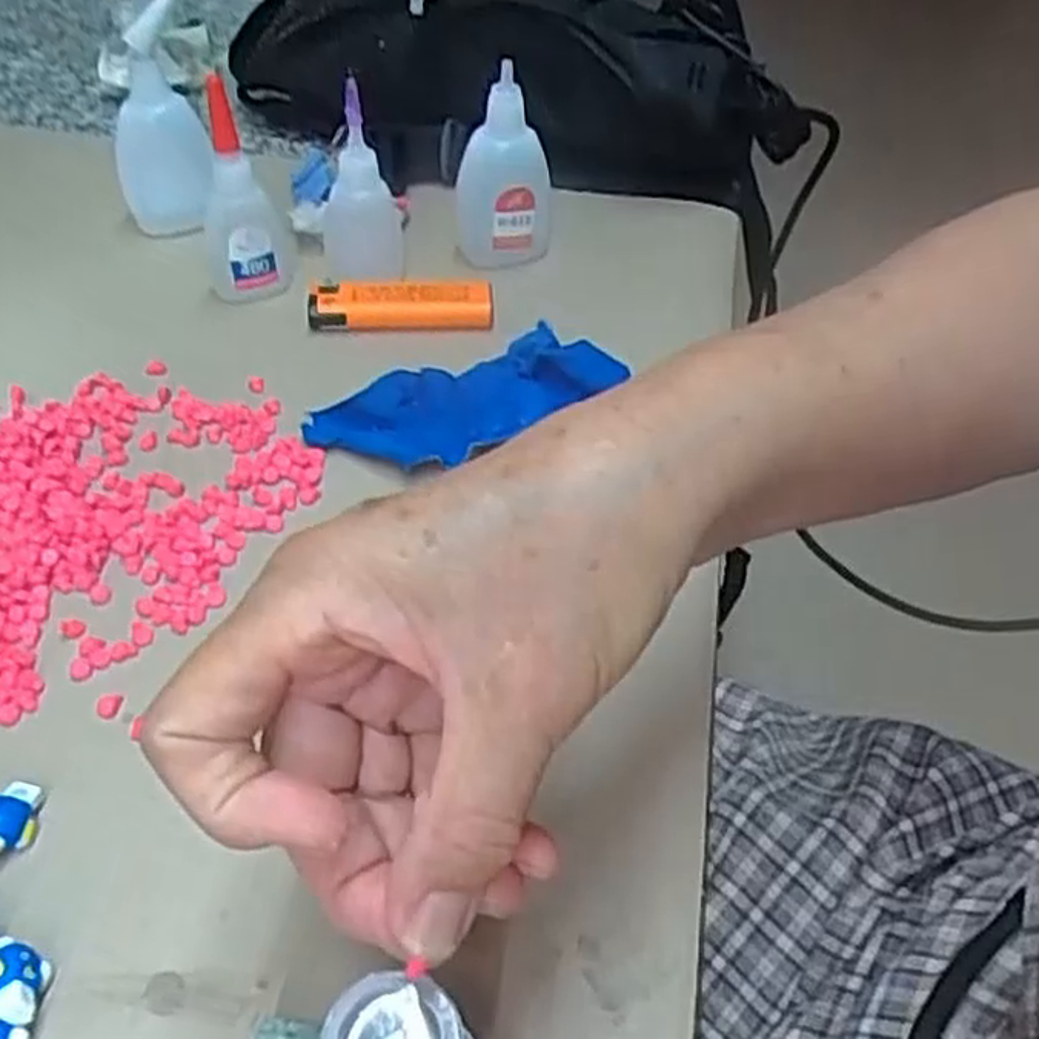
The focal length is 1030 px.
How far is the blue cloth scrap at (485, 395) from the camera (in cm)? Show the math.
Edges: (324, 449), (610, 354)
Actual size ~ 11.7 cm
Size in pixels = sqrt((610 - 324)**2 + (449 - 354)**2) = 301 px
Distance = focal length * actual size / size in pixels = 1030 * 11.7 / 301 = 40.0 cm
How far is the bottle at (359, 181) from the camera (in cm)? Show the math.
Edges: (350, 76), (366, 280)
Actual size ~ 9.0 cm
Size in pixels = sqrt((366 - 350)**2 + (280 - 76)**2) = 205 px
Distance = focal length * actual size / size in pixels = 1030 * 9.0 / 205 = 45.2 cm
